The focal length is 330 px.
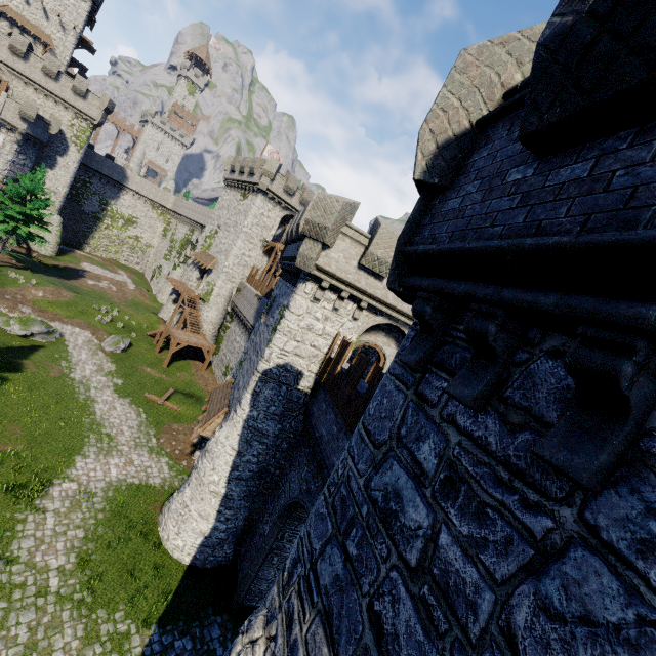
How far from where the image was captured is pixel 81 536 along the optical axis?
44.4 feet

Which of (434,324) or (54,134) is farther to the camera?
(54,134)

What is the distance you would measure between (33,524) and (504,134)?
19375mm

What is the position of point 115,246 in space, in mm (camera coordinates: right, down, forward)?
(-37934, -14534, 58500)

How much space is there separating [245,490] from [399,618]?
14395mm

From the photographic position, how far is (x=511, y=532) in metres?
2.16

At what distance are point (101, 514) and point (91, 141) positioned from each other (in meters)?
96.2

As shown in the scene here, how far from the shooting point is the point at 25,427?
1728cm

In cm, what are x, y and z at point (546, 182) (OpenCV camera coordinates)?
(171, -113, 256)

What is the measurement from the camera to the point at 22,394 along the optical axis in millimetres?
19125

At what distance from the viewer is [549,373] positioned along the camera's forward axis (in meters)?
2.40

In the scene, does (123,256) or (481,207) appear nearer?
(481,207)

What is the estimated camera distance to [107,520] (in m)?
14.7

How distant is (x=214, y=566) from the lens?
15094 millimetres

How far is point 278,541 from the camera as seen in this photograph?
544 inches

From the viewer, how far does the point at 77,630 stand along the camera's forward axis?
10.7 m

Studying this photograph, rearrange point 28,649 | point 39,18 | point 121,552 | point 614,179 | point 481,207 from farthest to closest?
1. point 39,18
2. point 121,552
3. point 28,649
4. point 481,207
5. point 614,179

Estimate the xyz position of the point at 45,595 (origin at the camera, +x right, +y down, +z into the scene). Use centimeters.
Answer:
(-963, 910, 1118)

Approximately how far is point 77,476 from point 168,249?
49.4m

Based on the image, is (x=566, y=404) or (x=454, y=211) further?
(x=454, y=211)

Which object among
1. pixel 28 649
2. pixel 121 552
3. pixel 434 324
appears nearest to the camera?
pixel 434 324

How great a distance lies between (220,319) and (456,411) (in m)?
37.4

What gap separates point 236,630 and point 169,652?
2598 millimetres
